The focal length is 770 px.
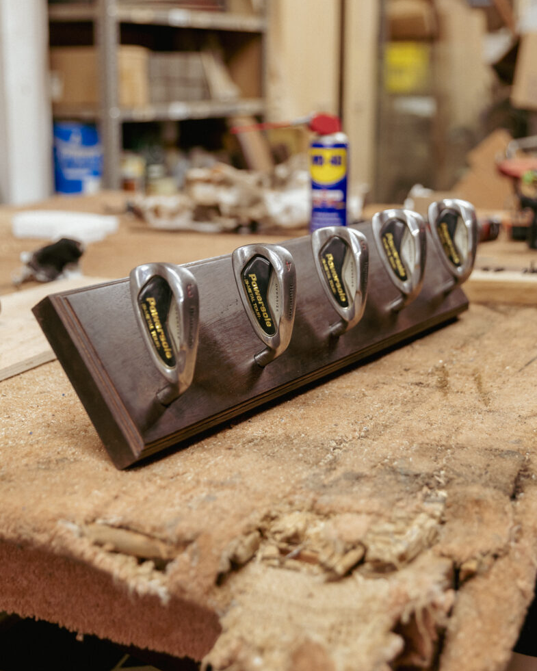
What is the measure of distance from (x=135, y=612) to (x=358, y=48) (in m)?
4.82

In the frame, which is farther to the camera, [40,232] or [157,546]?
[40,232]

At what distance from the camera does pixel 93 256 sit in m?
1.44

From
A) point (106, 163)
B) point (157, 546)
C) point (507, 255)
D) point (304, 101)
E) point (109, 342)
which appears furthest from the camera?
point (304, 101)

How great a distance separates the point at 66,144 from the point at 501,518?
126 inches

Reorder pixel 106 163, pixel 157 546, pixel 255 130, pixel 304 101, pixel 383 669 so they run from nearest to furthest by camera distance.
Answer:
pixel 383 669 < pixel 157 546 < pixel 255 130 < pixel 106 163 < pixel 304 101

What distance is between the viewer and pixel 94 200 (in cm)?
232

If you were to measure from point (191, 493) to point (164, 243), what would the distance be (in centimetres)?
110

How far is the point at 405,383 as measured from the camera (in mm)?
791

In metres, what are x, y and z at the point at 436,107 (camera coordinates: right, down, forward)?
(1.10, -1.50, 5.08)

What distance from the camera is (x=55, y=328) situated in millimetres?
594

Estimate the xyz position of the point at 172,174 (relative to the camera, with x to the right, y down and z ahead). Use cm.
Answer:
(-48, -80, 381)

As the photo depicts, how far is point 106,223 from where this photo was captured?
5.48 feet

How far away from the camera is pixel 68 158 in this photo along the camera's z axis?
11.2 ft

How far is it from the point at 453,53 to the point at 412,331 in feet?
14.9

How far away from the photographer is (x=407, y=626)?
1.46 ft

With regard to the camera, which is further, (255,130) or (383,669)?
(255,130)

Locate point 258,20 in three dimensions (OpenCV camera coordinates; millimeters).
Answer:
(-55, -1684, 4109)

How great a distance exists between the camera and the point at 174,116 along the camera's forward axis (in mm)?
3608

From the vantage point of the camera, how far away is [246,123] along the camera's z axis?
4001 mm

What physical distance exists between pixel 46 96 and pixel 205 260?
9.61ft

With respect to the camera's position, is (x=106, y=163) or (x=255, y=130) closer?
(x=255, y=130)

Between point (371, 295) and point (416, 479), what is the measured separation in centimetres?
34
